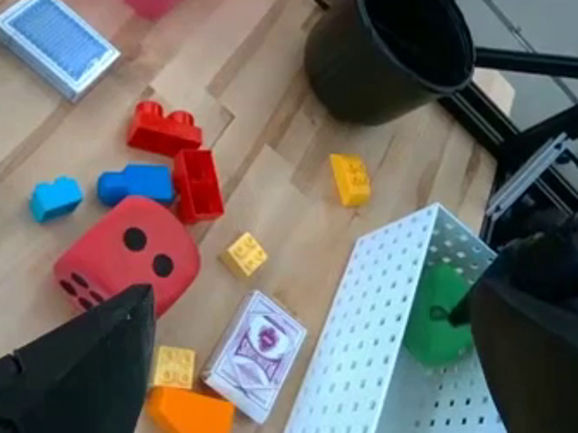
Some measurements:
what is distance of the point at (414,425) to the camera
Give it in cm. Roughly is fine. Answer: Around 58 centimetres
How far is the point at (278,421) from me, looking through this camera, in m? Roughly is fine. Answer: Around 0.51 metres
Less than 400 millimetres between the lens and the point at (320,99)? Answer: No
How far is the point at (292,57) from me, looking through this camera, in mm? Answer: Around 675 millimetres
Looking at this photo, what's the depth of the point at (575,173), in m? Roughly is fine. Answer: Around 0.92 metres
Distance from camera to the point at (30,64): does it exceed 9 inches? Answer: Yes
